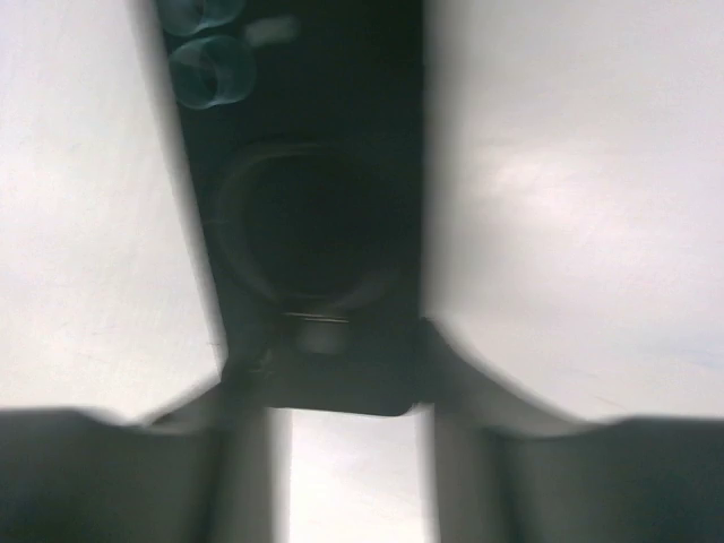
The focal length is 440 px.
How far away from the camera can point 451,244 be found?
0.150 meters

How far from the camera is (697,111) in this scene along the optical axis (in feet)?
0.415

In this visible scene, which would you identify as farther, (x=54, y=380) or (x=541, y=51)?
(x=54, y=380)

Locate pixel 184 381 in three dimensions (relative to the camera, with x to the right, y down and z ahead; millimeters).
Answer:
(-75, 44, 186)

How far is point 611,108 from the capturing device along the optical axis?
0.417 ft

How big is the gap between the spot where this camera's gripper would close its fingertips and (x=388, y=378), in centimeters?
2.1

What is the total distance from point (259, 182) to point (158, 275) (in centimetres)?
6.0

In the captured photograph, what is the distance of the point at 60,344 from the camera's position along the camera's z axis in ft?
0.592

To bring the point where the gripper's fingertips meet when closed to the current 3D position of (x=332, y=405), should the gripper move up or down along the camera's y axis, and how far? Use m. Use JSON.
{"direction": "down", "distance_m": 0.029}

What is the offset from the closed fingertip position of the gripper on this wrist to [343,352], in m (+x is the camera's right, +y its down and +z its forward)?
(-0.005, 0.008, 0.003)

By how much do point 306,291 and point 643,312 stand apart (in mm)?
121

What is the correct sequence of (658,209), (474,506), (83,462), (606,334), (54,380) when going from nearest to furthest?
1. (83,462)
2. (474,506)
3. (658,209)
4. (606,334)
5. (54,380)

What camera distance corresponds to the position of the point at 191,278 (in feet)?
0.531

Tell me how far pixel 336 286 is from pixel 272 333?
0.030m

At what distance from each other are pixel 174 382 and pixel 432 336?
11.4cm

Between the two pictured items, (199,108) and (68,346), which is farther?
(68,346)

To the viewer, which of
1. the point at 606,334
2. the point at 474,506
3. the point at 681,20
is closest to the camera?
the point at 474,506

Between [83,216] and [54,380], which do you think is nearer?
[83,216]

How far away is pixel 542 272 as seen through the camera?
153 mm

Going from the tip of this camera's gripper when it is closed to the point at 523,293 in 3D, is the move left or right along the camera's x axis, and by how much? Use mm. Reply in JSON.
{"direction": "right", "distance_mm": 59}

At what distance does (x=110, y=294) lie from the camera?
168 mm

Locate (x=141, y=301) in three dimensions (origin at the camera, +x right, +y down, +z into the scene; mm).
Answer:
(-85, 9, 168)

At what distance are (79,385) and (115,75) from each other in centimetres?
13.3

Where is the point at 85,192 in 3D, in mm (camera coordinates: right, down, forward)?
(-94, -29, 148)

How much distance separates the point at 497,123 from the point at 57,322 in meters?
0.180

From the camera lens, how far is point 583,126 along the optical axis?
0.130 metres

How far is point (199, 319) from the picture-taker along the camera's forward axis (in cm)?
17.1
